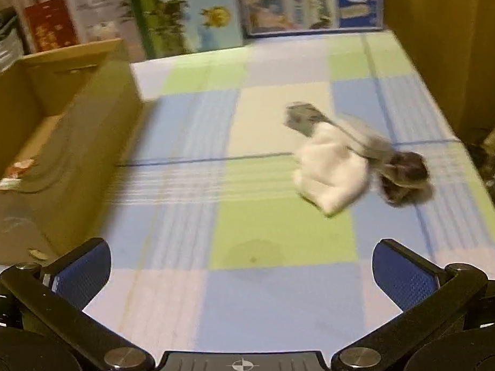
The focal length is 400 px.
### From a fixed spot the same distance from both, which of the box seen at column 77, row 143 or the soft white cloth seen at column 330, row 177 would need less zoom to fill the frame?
the box

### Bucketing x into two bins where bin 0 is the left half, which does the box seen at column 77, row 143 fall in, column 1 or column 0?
column 0

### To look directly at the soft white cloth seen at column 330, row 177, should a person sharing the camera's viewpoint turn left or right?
right

